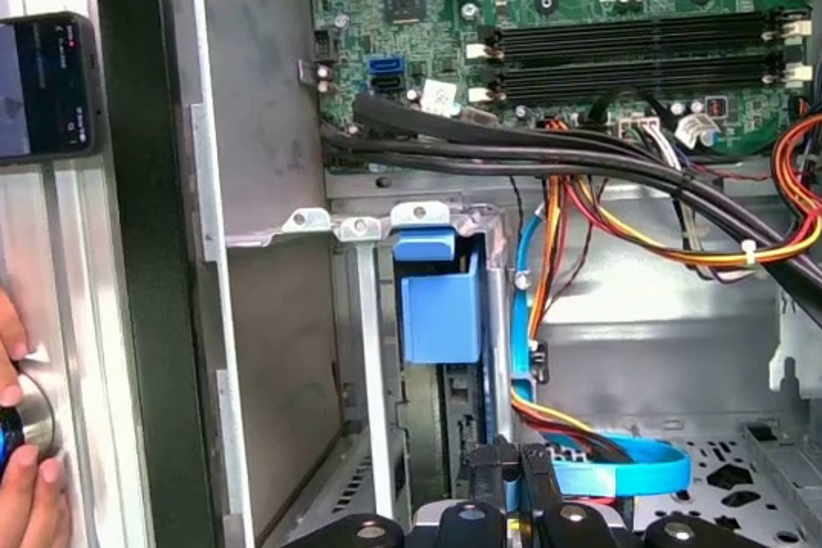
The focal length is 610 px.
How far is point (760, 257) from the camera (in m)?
0.220
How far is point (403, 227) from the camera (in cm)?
17.6
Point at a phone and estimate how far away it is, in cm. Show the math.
Position in the image: (40, 58)
Edge pixels: (42, 16), (42, 159)
Apparent size = 159 - 16 = 143 px
True size ≈ 8.0 cm
Distance = focal length * true size / apparent size = 610 * 8.0 / 143 = 34.1 cm
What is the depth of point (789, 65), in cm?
28.4
